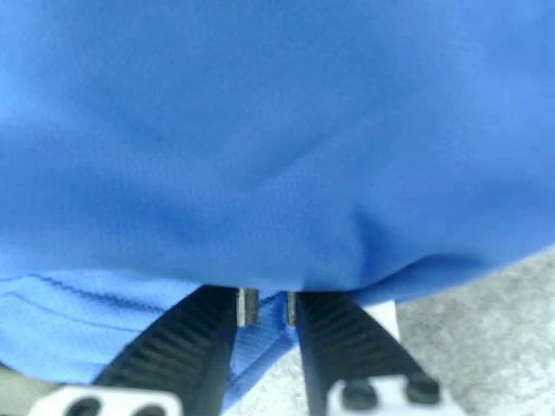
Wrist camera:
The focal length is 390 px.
Q1. Please report the distance between the lens and the spot at pixel [427, 296]. Give it in cm.
A1. 12.7 cm

Q2. Please report the distance between the lens and the spot at pixel [543, 380]. Give it in cm.
A2. 15.2 cm

Q3. Please report the distance between the lens and the spot at pixel [471, 342]. Give it in cm.
A3. 13.9 cm

Q4. Please report the distance between the lens and the spot at pixel [502, 307]. Give it in cm.
A4. 13.1 cm

Q5. Please report the distance between the lens and the spot at pixel [422, 346]. Give it in cm.
A5. 13.9 cm

